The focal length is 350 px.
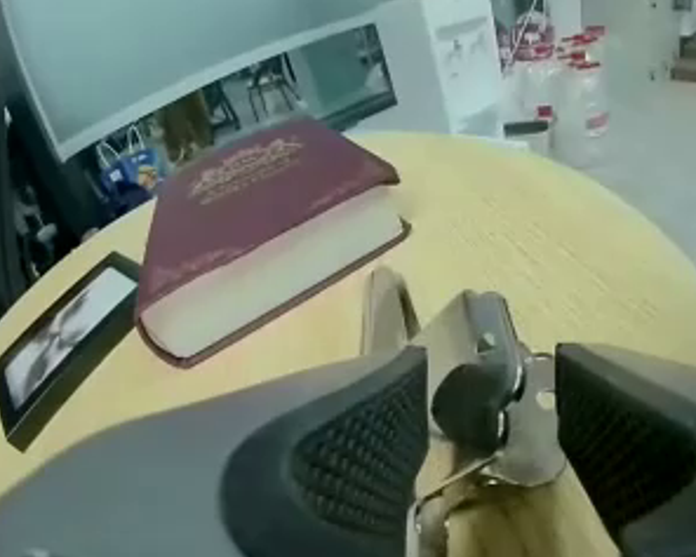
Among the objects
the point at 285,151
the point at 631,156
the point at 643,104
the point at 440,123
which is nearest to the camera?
the point at 285,151

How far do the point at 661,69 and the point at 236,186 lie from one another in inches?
96.53

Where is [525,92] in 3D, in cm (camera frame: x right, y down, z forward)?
(80.8, -87.5, 137.9)

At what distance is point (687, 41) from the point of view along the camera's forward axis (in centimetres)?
136.4

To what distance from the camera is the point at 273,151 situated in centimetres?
29.4

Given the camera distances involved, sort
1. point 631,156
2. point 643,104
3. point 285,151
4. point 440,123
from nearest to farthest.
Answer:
point 285,151
point 440,123
point 631,156
point 643,104

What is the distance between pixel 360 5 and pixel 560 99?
96.8 cm

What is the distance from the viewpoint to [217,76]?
1.213 metres

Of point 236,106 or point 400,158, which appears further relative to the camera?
point 236,106

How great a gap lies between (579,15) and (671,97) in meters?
0.769

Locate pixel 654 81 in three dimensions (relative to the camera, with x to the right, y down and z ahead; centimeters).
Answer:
(169.0, -107.3, 128.1)

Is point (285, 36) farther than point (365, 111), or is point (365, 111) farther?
point (365, 111)

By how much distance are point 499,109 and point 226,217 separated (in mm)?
1162

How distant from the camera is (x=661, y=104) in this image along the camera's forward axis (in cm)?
127.1

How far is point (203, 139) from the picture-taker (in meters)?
1.405

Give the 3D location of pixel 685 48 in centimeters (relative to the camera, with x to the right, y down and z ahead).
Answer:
(230.7, -156.3, 137.5)

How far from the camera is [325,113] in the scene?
62.74 inches

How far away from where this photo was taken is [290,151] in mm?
280

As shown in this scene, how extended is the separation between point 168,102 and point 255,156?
1172 millimetres

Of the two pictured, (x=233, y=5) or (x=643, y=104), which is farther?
(x=643, y=104)

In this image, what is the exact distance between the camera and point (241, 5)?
1.101 metres

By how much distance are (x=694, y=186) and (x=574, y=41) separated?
0.934 m

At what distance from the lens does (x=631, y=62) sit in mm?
1258
